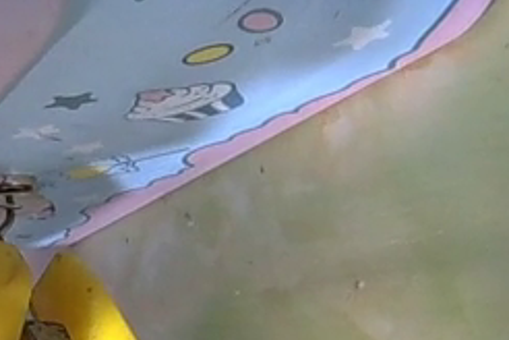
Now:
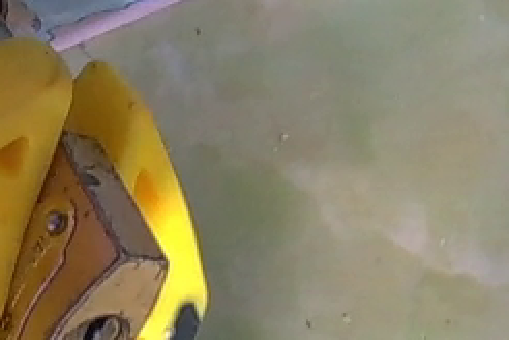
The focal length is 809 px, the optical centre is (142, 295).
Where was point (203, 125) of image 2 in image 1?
[273, 267]
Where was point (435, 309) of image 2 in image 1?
out of view
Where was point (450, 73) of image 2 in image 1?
out of view
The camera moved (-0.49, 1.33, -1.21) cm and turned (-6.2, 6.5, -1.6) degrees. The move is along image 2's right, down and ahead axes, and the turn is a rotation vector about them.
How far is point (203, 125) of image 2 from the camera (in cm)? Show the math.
Match in image 1: (273, 267)
Lens distortion: small
Without the rotation = (273, 267) rotated by (6.2, -6.5, 1.6) degrees = (183, 182)
Shift in y = 182 - 125 = 57 px
Pixels from centre = 182 - 295 = -113 px
Depth = (focal length × move down - pixels from centre × move ahead) / shift = (809 × 1.33 - (-113) × (-1.21)) / 57 = (1075.97 - 136.73) / 57 = 939.24 / 57 = 16.5 cm
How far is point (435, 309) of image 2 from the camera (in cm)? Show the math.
Match in image 1: out of view, so can't triangulate
Depth by eye ≈ 12.5 cm
